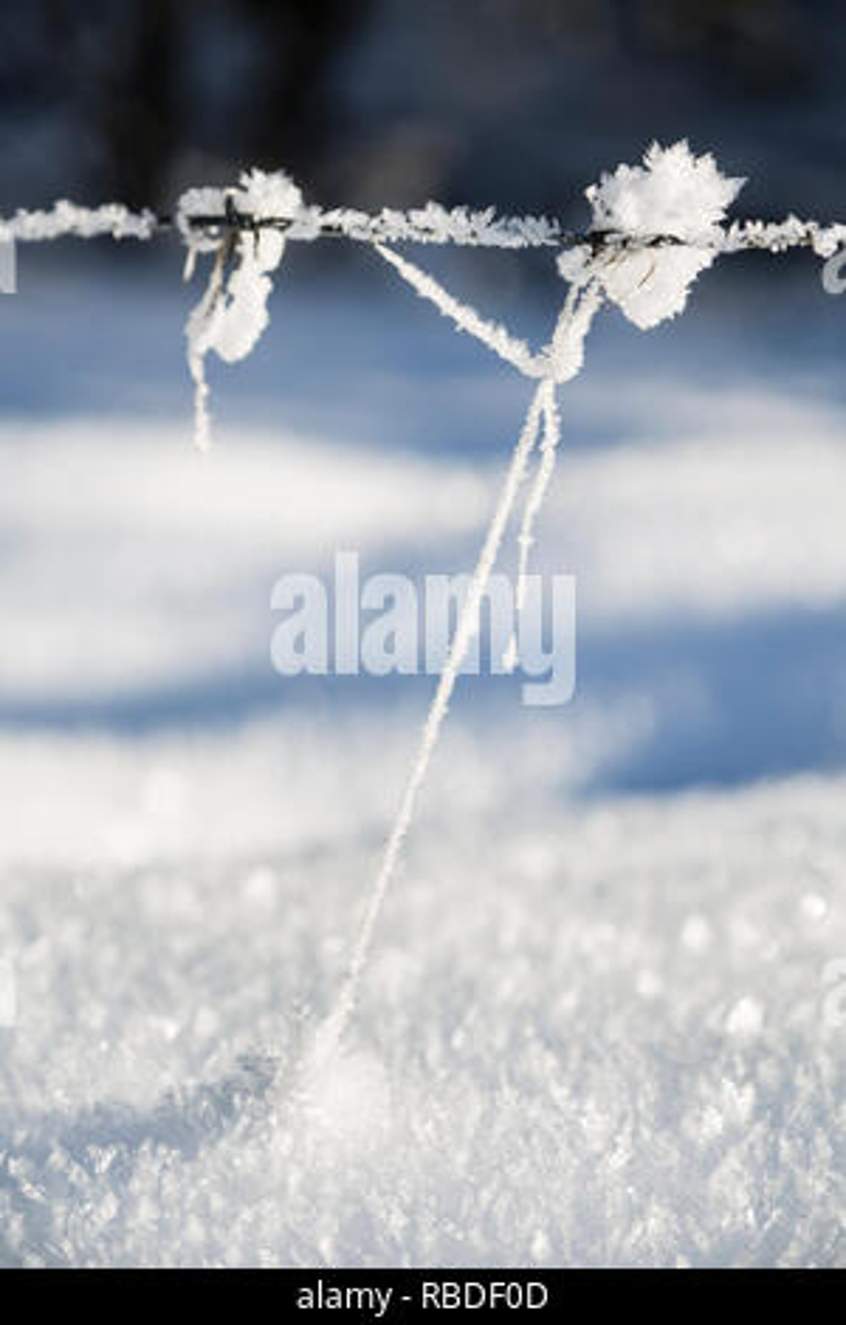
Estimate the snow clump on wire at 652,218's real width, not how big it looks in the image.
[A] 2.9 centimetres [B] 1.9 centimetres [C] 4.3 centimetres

[C]

